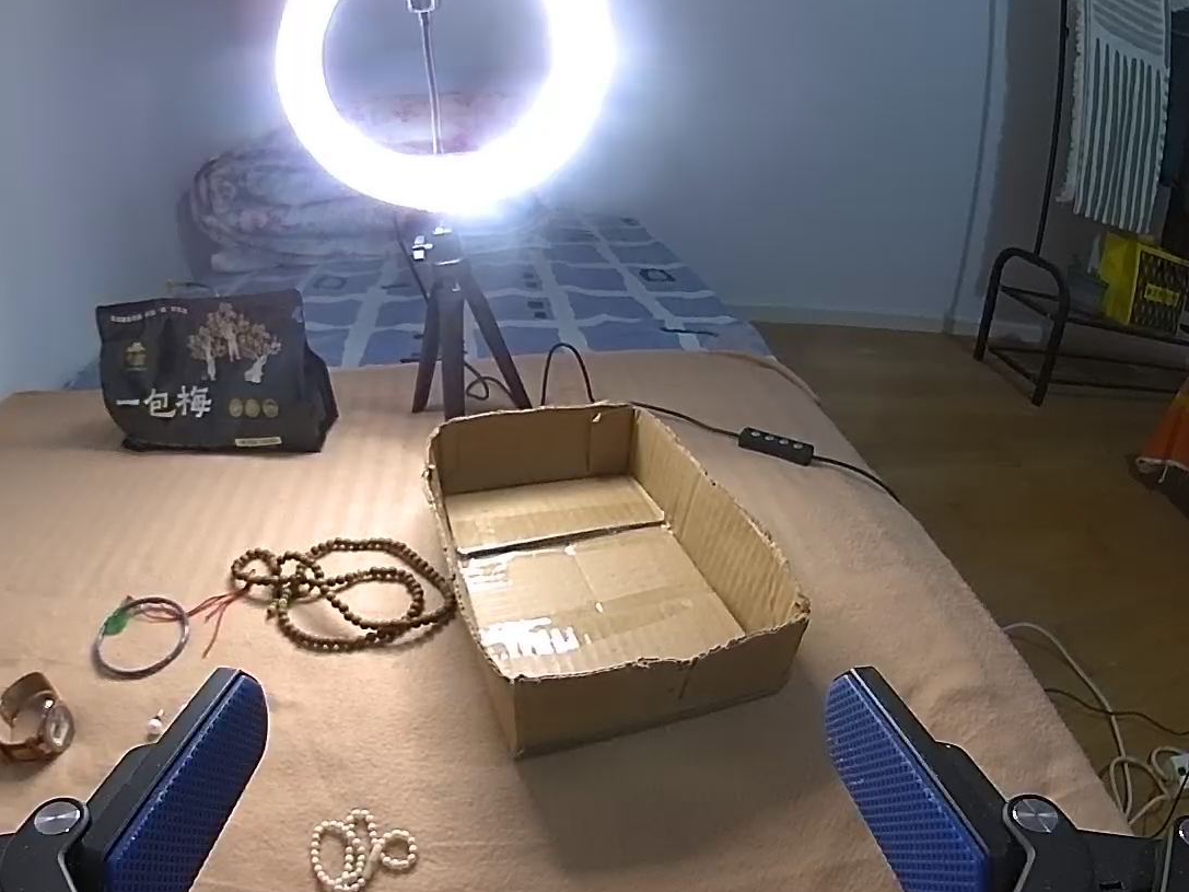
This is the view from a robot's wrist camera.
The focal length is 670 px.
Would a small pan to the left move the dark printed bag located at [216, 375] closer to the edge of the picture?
no

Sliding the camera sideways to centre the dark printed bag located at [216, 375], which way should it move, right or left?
left

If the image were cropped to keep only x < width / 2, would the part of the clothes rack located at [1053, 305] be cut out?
yes

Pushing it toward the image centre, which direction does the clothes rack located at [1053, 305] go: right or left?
left

